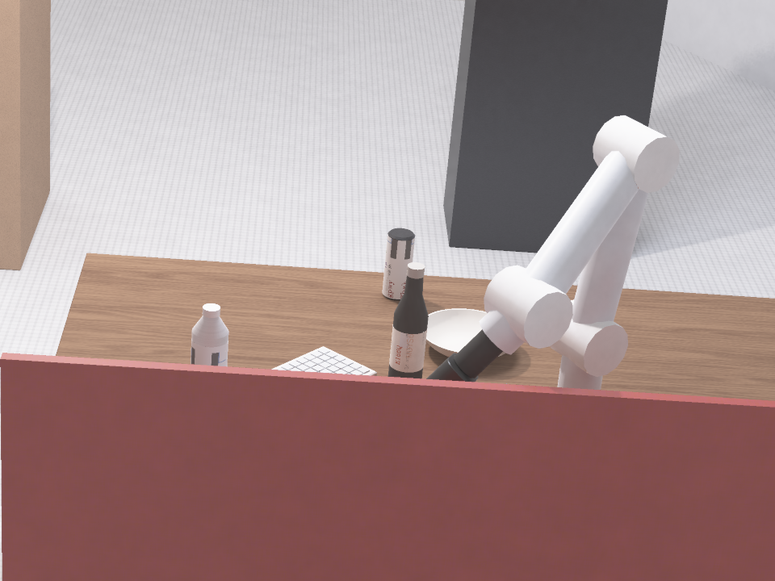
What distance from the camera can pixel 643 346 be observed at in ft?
11.118

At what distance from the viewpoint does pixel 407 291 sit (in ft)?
10.116

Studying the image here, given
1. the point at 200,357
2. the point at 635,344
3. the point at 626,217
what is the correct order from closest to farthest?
the point at 626,217
the point at 200,357
the point at 635,344

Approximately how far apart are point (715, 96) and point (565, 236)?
4.140m

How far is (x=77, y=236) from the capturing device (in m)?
5.104

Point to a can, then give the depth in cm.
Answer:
(397, 262), 343.9 cm

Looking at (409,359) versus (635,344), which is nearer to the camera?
(409,359)

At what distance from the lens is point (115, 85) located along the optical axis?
6.275m

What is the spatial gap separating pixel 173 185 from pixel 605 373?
278.2 centimetres

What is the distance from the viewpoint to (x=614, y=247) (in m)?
2.881

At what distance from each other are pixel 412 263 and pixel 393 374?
204mm

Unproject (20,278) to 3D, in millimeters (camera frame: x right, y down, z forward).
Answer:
(-987, -31, 4829)

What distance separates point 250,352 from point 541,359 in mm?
535

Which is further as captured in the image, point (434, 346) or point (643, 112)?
point (643, 112)

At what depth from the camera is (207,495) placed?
8.871 feet

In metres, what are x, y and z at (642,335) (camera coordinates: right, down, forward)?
(0.487, 0.086, 3.432)

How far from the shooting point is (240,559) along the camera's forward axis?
2.755 metres

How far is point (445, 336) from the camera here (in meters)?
3.343
